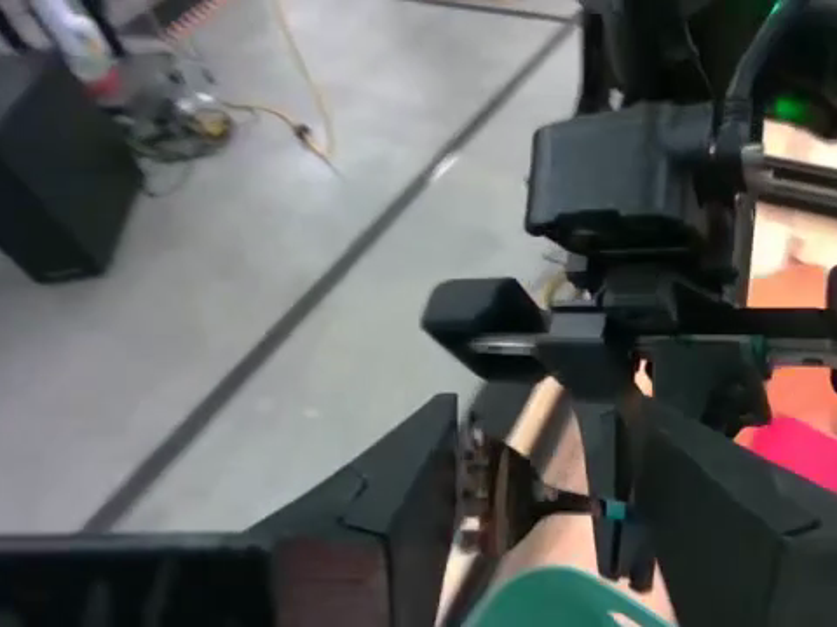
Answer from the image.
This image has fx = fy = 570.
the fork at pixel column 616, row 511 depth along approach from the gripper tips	55 mm
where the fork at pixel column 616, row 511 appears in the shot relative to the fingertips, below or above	Below
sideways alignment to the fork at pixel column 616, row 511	Right by 30 mm
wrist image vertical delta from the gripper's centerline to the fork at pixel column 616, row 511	Down by 66 mm
